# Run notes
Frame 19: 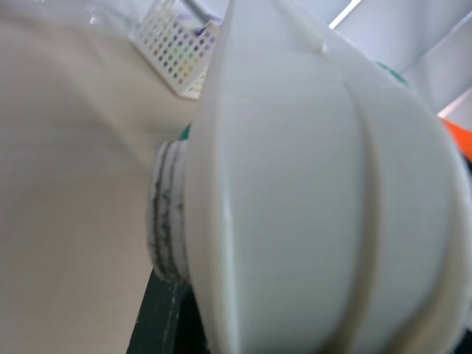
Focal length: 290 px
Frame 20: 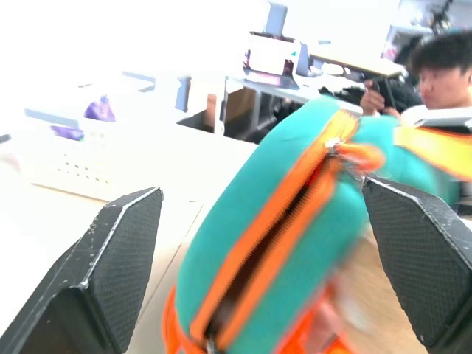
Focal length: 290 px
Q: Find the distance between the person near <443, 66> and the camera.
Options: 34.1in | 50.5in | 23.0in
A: 34.1in
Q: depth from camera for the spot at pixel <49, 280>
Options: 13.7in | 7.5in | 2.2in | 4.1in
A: 2.2in
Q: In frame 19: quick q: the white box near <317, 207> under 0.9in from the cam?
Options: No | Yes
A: No
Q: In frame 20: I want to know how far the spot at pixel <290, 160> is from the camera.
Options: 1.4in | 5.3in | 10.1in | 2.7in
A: 5.3in
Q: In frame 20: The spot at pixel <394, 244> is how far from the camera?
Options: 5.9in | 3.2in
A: 3.2in
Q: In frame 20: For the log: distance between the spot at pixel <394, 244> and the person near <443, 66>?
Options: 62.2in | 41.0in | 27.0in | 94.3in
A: 41.0in
